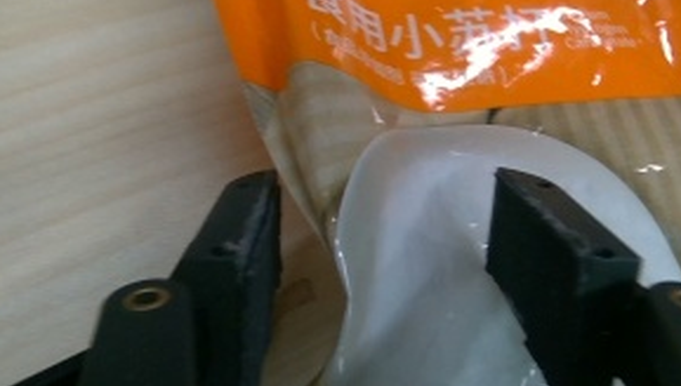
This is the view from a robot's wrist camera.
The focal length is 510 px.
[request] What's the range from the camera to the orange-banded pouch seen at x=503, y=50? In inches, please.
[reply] 4.7 in
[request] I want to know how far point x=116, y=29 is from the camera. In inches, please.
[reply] 5.6 in
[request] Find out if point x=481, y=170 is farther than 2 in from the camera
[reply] yes
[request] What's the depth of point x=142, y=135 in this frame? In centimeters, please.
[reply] 13.1 cm
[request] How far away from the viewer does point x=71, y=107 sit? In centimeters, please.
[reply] 13.1 cm
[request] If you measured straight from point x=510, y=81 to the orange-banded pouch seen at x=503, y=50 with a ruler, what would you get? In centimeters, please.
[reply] 0.8 cm
